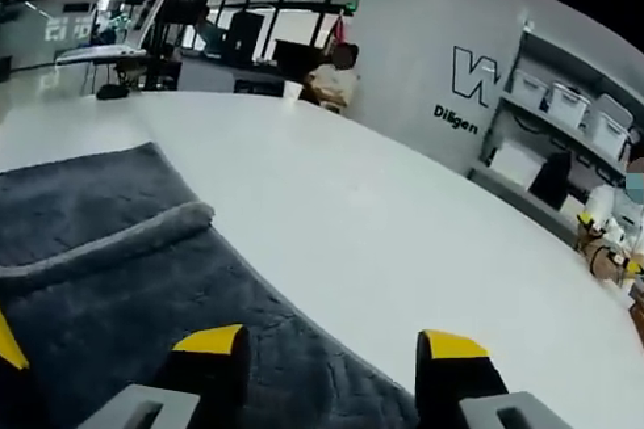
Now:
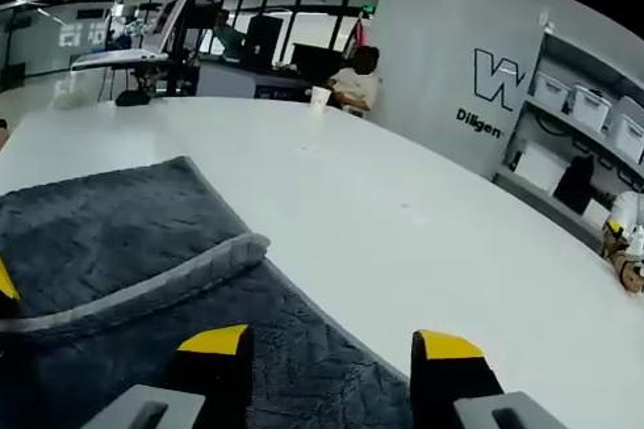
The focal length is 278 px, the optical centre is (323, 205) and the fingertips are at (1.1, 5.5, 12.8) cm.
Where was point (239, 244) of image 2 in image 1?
[187, 210]
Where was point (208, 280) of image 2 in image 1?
[158, 238]
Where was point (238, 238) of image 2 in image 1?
[186, 205]
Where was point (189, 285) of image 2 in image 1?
[142, 241]
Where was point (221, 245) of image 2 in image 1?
[171, 211]
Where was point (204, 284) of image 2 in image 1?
[154, 241]
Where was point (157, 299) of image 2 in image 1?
[114, 252]
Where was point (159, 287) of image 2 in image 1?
[117, 242]
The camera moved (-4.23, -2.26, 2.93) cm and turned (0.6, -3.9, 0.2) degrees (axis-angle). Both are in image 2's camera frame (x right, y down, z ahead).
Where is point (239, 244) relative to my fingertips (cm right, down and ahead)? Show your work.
Match in image 1: (187, 210)
Lens distortion: small
With the camera's turn undone = (187, 210) rotated by (-0.6, 3.9, -0.2) degrees = (210, 213)
Disparity in y = 213 − 244 = -31 px
Pixels from centre = 213 − 205 = 8 px
Depth = (focal length × move down − pixels from centre × move ahead) / disparity = (278 × (-2.26) − 8 × 2.93) / (-31) = (-628.28 − 23.44) / (-31) = -651.72 / (-31) = 21.0 cm
Right of the camera ≈ -6.6 cm
Down from the camera ≈ 3.0 cm
From the fingertips = (right, down, depth) − fingertips = (-6.6, 3.0, 21.0) − (1.1, 5.5, 12.8) = (-7.7, -2.5, 8.2) cm
If I closed now, would that point be between the fingertips? no
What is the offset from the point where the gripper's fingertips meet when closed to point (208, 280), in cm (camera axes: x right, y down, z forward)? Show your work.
Match in image 1: (158, 238)
Lens distortion: large, but it has little effect on this depth
With the camera's turn undone = (158, 238) rotated by (-0.6, 3.9, -0.2) degrees = (183, 240)
Disparity in y = 240 − 280 = -40 px
Pixels from centre = 240 − 205 = 35 px
Depth = (focal length × move down − pixels from centre × move ahead) / disparity = (278 × (-2.26) − 35 × 2.93) / (-40) = (-628.28 − 102.55) / (-40) = -730.83 / (-40) = 18.3 cm
Right of the camera ≈ -8.3 cm
Down from the camera ≈ 5.4 cm
From the fingertips = (right, down, depth) − fingertips = (-8.3, 5.4, 18.3) − (1.1, 5.5, 12.8) = (-9.4, -0.1, 5.5) cm
If I closed now, would that point be between the fingertips? no
